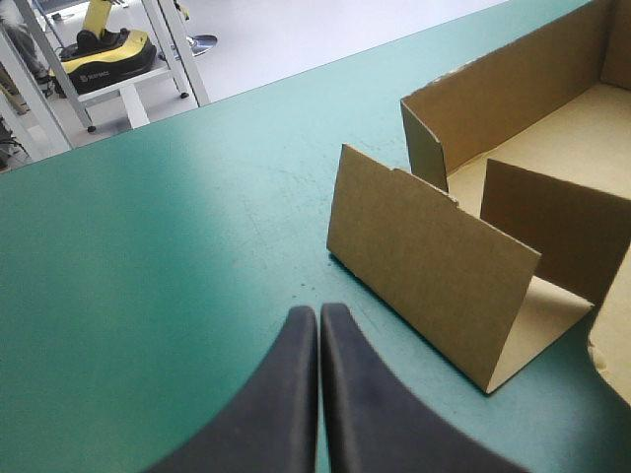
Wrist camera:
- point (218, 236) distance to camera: 49 centimeters
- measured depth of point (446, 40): 76 centimeters
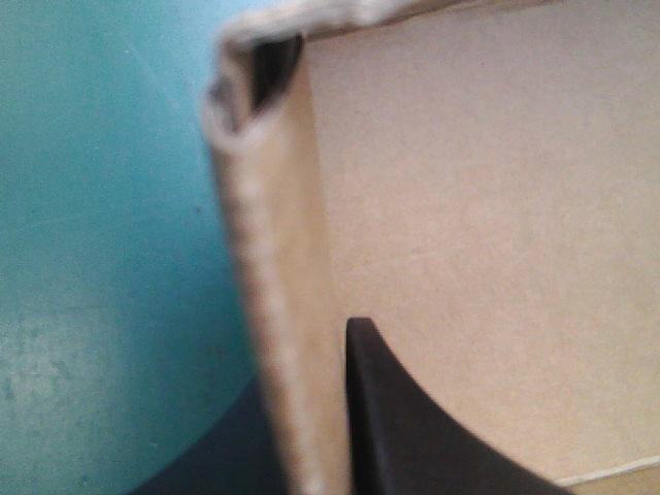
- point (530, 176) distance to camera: 19 centimeters
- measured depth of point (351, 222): 19 centimeters
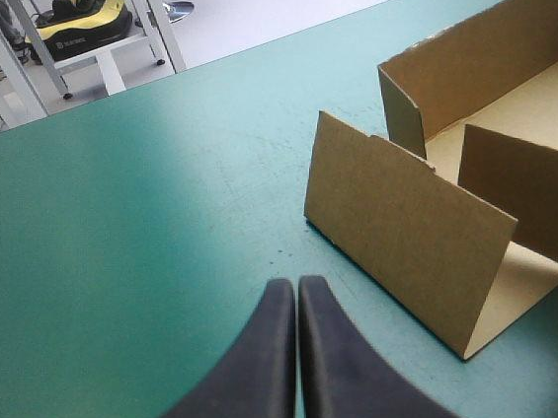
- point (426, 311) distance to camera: 33 centimeters
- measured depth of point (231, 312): 38 centimeters
